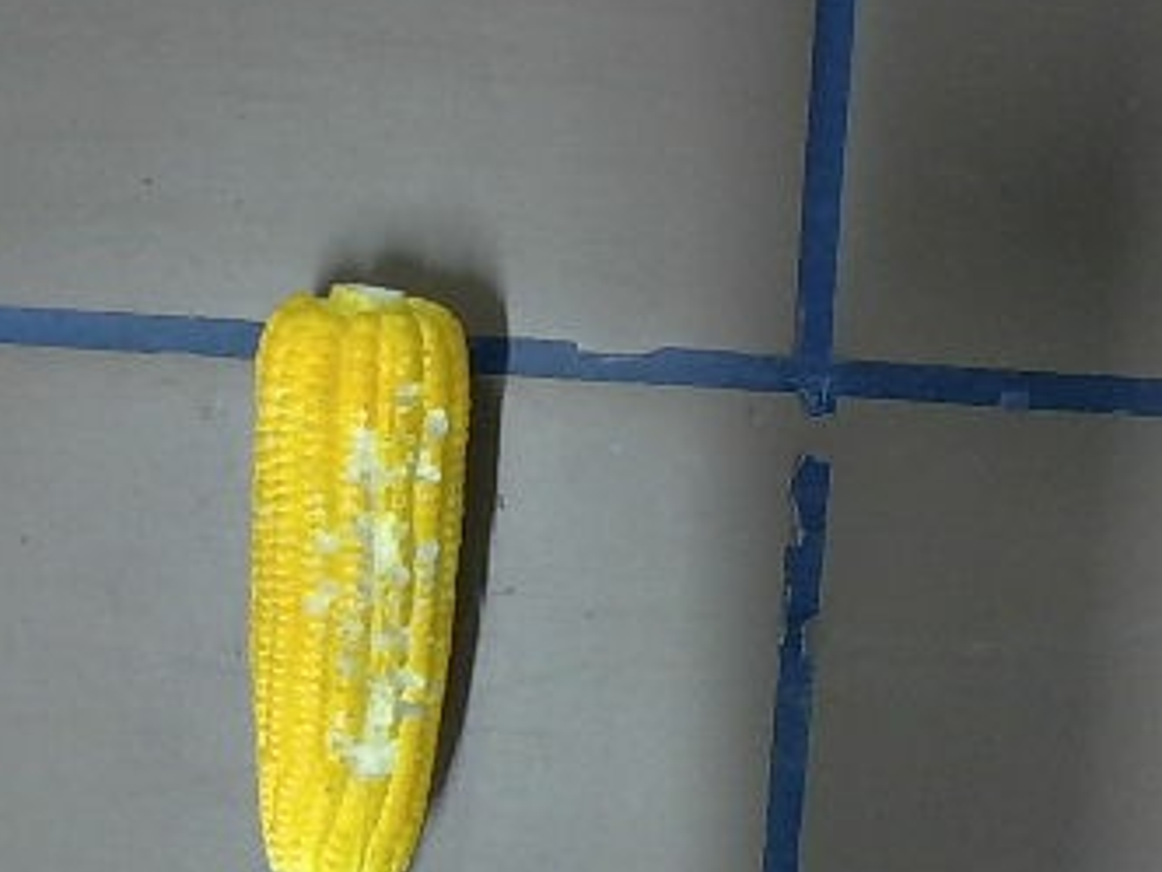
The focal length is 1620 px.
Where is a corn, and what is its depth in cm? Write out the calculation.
Location: (358, 369)
Endpoints: (250, 605), (450, 613)
Size in pixels = √((450 − 250)² + (613 − 605)²) = 200 px
Real size ≈ 4.8 cm
Depth = focal length × real size / size in pixels = 1620 × 4.8 / 200 = 38.9 cm
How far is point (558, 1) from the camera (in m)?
0.407
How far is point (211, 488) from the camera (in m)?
0.432
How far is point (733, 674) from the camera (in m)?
0.441
